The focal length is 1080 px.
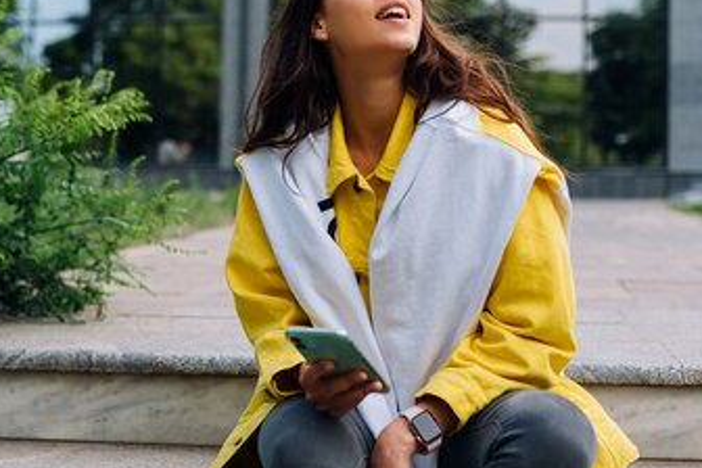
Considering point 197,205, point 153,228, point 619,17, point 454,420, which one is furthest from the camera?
point 619,17

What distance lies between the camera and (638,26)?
1794cm

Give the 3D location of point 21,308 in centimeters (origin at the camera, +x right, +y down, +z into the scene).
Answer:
(-114, 25, 376)

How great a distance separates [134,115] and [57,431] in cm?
108

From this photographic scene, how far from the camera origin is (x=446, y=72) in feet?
8.46

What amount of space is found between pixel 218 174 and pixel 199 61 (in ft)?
6.62

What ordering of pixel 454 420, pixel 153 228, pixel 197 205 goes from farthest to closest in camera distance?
pixel 197 205 > pixel 153 228 > pixel 454 420

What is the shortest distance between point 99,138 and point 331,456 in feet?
6.64

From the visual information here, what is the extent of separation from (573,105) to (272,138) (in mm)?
16074

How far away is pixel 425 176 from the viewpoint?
238 centimetres

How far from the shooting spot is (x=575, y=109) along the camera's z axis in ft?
59.2

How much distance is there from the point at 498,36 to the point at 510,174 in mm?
16178

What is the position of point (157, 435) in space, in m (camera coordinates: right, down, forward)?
(-0.52, 0.55, 2.97)

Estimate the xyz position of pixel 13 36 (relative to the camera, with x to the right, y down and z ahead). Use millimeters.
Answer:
(-1184, -693, 3746)

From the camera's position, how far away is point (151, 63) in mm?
18810

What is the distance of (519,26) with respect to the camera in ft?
59.3

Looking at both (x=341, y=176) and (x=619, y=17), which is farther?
(x=619, y=17)

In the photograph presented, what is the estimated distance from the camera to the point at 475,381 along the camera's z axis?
87.7 inches

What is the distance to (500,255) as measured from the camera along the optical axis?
232cm

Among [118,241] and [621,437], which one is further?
[118,241]

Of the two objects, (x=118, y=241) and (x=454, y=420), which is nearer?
(x=454, y=420)

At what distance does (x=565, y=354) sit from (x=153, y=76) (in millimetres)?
17187

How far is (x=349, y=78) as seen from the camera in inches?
100
